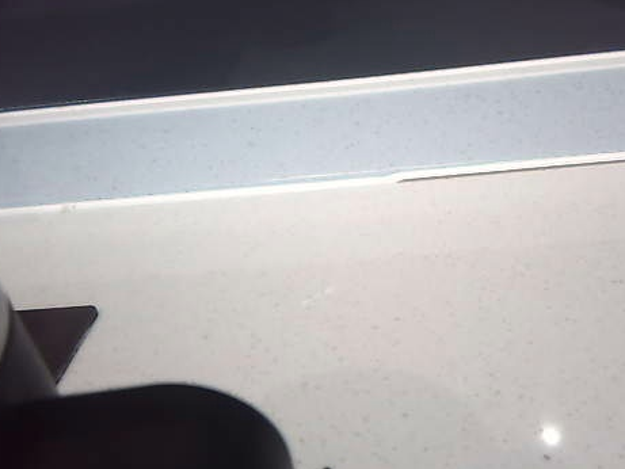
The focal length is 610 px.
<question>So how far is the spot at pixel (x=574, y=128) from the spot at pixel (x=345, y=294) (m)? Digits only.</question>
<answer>0.166</answer>
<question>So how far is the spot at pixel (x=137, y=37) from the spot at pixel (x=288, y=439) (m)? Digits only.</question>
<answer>0.240</answer>
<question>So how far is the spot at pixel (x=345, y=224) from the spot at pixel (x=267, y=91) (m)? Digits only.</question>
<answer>0.089</answer>
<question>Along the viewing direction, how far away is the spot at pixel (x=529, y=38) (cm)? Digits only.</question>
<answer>32.8</answer>
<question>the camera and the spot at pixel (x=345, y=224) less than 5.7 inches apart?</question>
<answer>No</answer>
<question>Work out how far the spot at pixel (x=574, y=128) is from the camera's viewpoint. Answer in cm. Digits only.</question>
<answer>32.9</answer>
